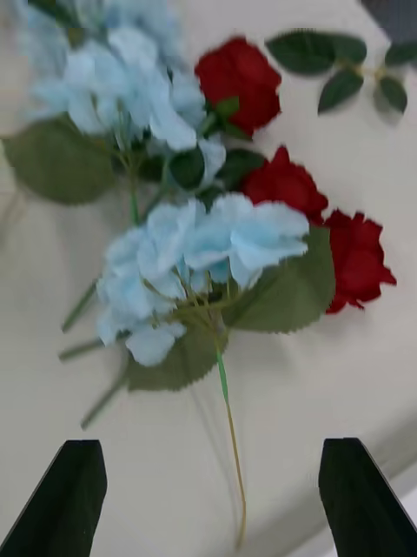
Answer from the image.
farther from camera: point [204, 290] than point [347, 340]?
no
